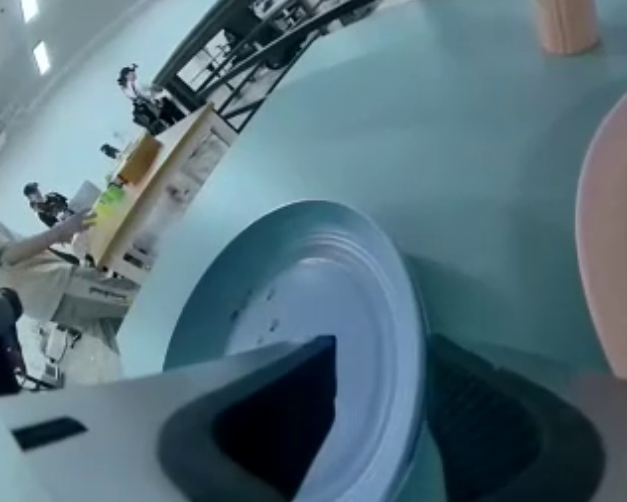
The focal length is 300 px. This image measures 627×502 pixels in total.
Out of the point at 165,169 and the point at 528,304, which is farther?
the point at 165,169

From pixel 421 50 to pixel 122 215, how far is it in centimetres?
128.8

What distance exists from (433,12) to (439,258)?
1.407 feet

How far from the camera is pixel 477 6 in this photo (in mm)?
289

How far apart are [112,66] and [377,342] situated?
22.527 ft

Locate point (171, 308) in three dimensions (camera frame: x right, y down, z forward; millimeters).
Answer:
(-198, 83, 422)

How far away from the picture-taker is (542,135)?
0.544ft

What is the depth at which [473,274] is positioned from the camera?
0.551 ft

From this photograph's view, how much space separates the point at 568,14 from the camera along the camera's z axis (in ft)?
0.452

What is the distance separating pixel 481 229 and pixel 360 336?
0.347 feet

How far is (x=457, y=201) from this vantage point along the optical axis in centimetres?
19.8

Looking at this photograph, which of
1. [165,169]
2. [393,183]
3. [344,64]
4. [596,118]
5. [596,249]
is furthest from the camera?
[165,169]

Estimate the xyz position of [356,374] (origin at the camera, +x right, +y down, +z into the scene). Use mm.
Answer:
(24, 77, 184)

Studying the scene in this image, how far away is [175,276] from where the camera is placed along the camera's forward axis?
1.511ft

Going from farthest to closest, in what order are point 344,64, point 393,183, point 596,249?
point 344,64 > point 393,183 > point 596,249

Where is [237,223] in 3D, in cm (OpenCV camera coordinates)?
(-10.2, -3.5, 40.5)

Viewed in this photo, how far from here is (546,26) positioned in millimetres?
161

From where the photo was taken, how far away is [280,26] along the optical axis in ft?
7.424

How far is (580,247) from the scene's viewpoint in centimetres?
10.1

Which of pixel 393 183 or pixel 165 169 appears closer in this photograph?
pixel 393 183

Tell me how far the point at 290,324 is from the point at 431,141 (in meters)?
0.196

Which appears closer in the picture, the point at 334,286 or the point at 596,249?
the point at 596,249

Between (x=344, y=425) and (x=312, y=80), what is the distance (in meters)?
0.536
